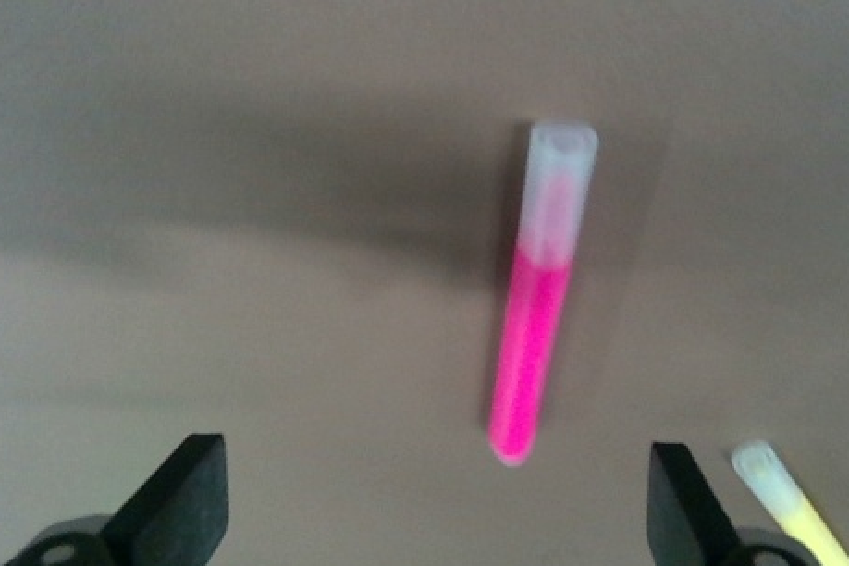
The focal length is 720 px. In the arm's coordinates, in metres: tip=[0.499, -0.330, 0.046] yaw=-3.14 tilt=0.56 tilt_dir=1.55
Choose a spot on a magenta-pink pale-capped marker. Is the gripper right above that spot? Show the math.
Magenta-pink pale-capped marker: at (535, 317)
Going straight down, the gripper lands at: (448, 304)
Gap right in the picture ≈ 0.025 m
Gap up in the picture ≈ 0.004 m
Picture right, in the arm's axes = (cos(yaw), sin(yaw)) = (cos(-3.14), sin(-3.14)) = (-1.000, -0.002)
Picture up, in the arm's axes = (-sin(yaw), cos(yaw)) = (0.002, -1.000)
Move = gap right × picture right + gap up × picture up = 0.025 × (-1.000, -0.002) + 0.004 × (0.002, -1.000) = (-0.025, -0.004) m
Target = tip + move = (0.499, -0.330) + (-0.025, -0.004) = (0.474, -0.334) m
Length of the move = √((-0.025)² + (-0.004)²) = 0.025 m
Lined up (within 0.02 m)? 0.025 ≥ 0.02, so no
